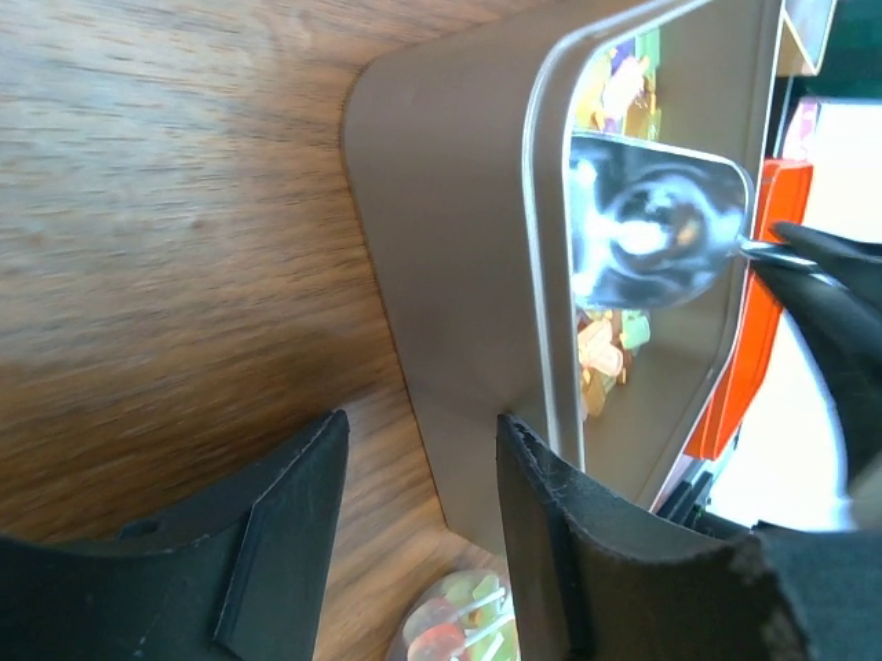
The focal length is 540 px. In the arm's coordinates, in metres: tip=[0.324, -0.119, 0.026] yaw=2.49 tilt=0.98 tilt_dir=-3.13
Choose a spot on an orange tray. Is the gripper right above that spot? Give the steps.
Orange tray: at (786, 186)
Spot straight below the gripper: (369, 402)
Gap right in the image ≈ 0.400 m
Gap up in the image ≈ 0.058 m
Image right, in the arm's axes = (cos(yaw), sin(yaw)) = (cos(2.49), sin(2.49)) = (-0.795, 0.606)
Image up, in the arm's axes = (-sin(yaw), cos(yaw)) = (-0.606, -0.795)
Move = gap right × image right + gap up × image up = 0.400 × (-0.795, 0.606) + 0.058 × (-0.606, -0.795) = (-0.353, 0.196) m
Goal = tip + move = (0.324, -0.119) + (-0.353, 0.196) = (-0.029, 0.077) m
Length of the move = √((-0.353)² + 0.196²) = 0.404 m
Lined up (within 0.02 m)? 0.404 ≥ 0.02, so no
